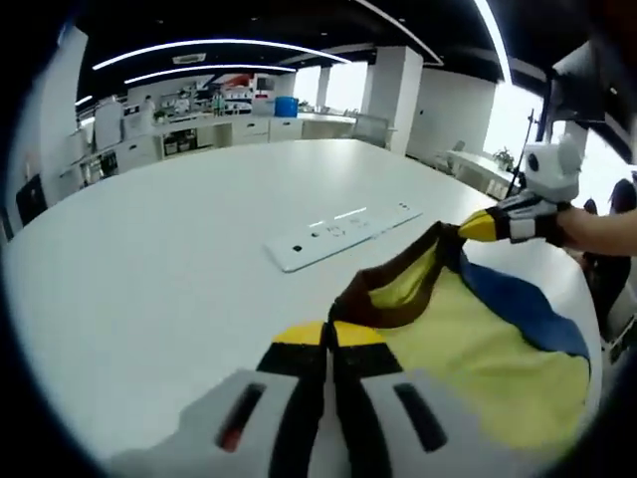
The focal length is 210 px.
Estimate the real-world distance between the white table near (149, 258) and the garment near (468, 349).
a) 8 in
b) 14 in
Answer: b)
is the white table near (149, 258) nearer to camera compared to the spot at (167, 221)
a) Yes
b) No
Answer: a)
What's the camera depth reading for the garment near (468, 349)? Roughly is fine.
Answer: 5 in
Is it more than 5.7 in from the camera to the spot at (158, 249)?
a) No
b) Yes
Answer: b)
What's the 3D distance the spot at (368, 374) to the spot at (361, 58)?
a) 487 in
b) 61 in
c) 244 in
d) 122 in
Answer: c)
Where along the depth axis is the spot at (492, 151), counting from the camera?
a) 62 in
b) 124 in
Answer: b)
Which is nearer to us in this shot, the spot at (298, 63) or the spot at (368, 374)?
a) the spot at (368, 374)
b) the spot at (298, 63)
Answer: a)
